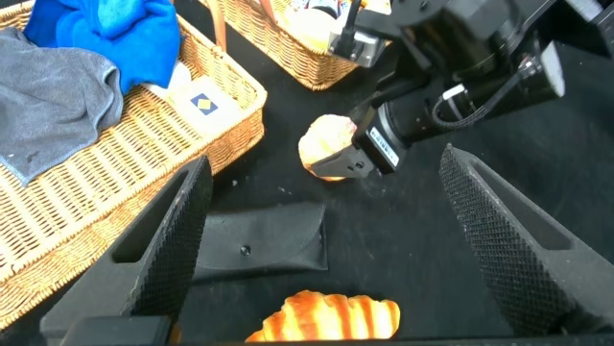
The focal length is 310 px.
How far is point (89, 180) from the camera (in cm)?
33.4
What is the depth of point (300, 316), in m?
0.26
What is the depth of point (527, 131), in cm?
45.6
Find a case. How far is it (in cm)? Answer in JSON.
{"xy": [255, 251], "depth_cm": 29.4}
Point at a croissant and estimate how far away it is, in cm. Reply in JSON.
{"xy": [326, 317], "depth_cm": 25.9}
